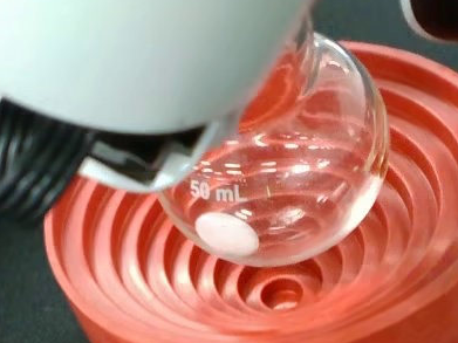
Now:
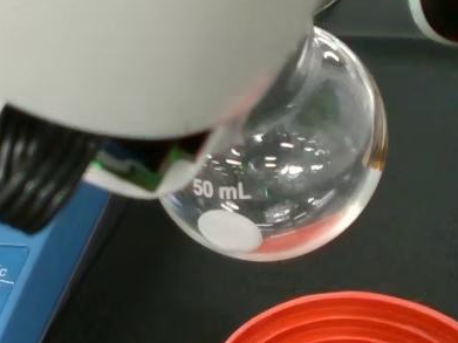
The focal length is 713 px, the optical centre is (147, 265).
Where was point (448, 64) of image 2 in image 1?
out of view
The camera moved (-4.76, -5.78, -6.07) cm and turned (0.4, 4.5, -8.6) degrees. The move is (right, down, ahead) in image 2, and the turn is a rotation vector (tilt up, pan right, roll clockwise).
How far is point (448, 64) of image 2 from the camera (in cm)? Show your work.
Same point in image 1: out of view, so can't triangulate
Depth ~ 41.2 cm
